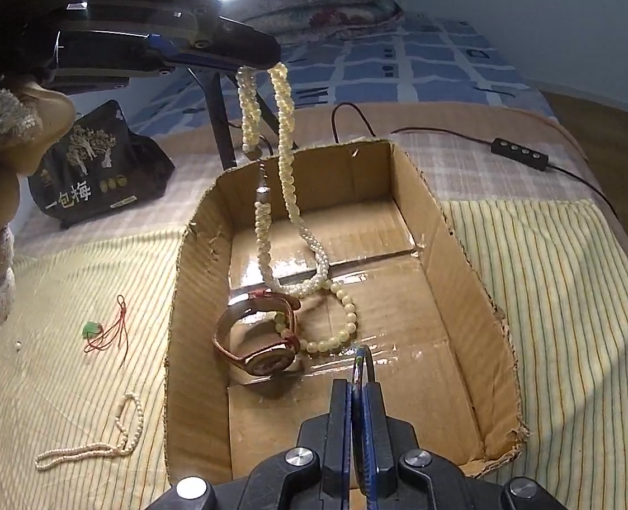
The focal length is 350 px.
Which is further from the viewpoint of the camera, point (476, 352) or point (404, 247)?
point (404, 247)

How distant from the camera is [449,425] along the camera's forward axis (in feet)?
0.562

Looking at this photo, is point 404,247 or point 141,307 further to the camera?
point 141,307

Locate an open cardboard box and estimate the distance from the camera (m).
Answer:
[466, 272], 0.183 m

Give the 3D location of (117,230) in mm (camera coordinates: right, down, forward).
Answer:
(-260, -39, 402)

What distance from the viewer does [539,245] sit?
24.8cm

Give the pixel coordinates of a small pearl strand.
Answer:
(138, 429)

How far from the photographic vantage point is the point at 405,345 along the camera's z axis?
21.6 centimetres

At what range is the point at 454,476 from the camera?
0.059 m

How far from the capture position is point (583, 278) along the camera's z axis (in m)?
0.215

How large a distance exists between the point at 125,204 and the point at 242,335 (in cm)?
31.0

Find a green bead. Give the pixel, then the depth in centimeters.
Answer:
(91,330), 29.3 centimeters

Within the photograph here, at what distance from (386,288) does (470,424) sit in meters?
0.116

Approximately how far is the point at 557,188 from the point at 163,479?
1.471 ft

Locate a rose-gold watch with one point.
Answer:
(258, 341)

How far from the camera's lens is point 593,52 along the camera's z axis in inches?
39.67

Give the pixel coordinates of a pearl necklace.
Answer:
[286,157]

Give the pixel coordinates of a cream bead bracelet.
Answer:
(341, 325)

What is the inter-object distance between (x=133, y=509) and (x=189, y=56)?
279mm

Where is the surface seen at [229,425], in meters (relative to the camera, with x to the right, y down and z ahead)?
(-0.058, 0.109, 0.201)

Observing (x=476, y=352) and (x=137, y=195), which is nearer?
(x=476, y=352)

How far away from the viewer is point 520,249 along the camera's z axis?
0.815ft

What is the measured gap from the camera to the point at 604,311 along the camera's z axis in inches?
7.56
